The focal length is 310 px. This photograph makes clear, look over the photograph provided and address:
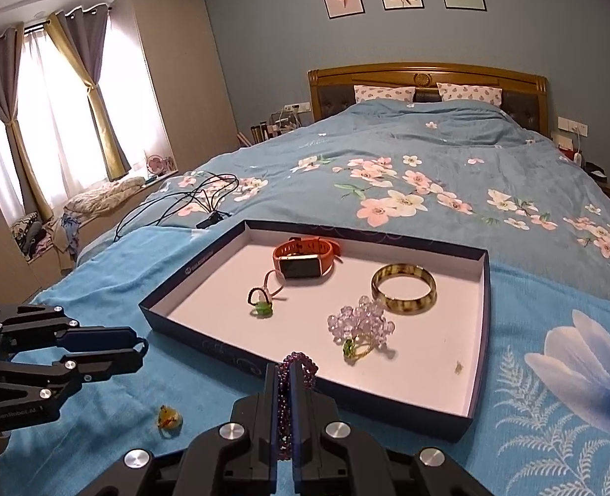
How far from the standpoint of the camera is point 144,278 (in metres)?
0.36

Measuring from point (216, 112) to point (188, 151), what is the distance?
520mm

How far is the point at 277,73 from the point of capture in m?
2.39

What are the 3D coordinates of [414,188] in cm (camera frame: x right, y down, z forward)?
(24.9, -14.2, 65.5)

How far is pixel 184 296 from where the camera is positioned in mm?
315

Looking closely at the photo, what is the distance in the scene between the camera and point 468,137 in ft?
4.32

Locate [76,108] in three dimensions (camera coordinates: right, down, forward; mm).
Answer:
(-1822, -1275, 1798)

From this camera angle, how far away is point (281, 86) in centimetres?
245.1

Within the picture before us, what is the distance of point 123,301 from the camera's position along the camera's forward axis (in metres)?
0.33

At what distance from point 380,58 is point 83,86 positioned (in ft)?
7.78

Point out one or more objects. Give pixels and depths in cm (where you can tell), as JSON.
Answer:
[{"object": "gold bangle", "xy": [403, 288]}, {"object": "orange watch band", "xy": [307, 260]}, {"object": "crystal bead bracelet", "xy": [361, 324]}, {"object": "yellow charm", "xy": [169, 418], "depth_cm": 17.7}, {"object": "dark blue tray", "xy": [482, 327], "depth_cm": 19.8}, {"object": "purple beaded bracelet", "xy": [306, 364]}]

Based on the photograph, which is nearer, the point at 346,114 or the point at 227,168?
the point at 227,168

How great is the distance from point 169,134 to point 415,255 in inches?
100.06

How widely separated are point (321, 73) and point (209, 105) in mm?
1092

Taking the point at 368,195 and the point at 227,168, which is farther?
the point at 227,168

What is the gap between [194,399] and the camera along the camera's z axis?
0.20m

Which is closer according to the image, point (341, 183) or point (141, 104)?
point (341, 183)

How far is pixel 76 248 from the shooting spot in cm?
170.4
